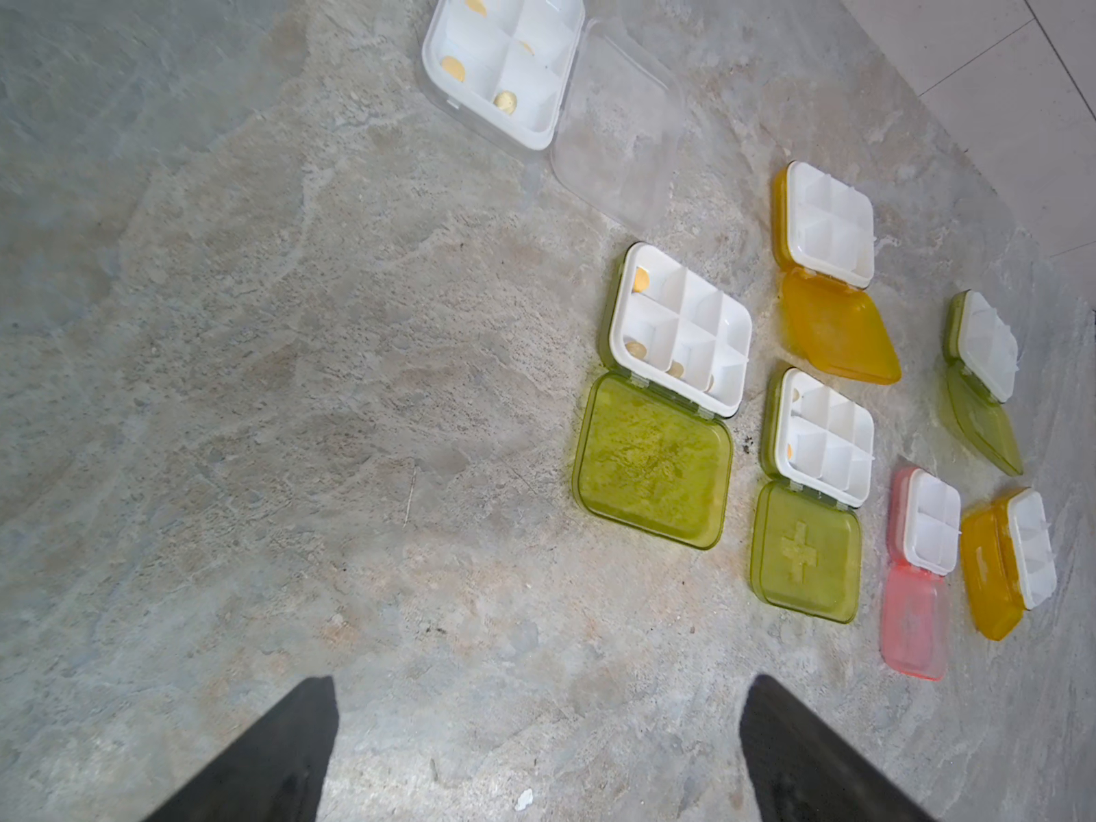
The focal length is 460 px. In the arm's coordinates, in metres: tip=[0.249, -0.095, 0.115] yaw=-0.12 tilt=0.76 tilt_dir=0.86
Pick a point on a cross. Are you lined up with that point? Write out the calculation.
Cross: at (801, 555)
Going straight down, the gripper lands at: (421, 601)
Error right in the image ≈ 0.235 m
Error up in the image ≈ 0.004 m
Image right, in the arm's axes = (cos(yaw), sin(yaw)) = (cos(-0.12), sin(-0.12)) = (0.993, -0.120)
Image up, in the arm's axes = (-sin(yaw), cos(yaw)) = (0.120, 0.993)
Move = error right * image right + error up * image up = 0.235 * (0.993, -0.120) + 0.004 * (0.120, 0.993) = (0.234, -0.024) m
Target = tip + move = (0.249, -0.095) + (0.234, -0.024) = (0.483, -0.119) m
Distance to move = sqrt(0.234^2 + (-0.024)^2) = 0.235 m
Lined up (within 0.02 m)? 0.235 >= 0.02, so no
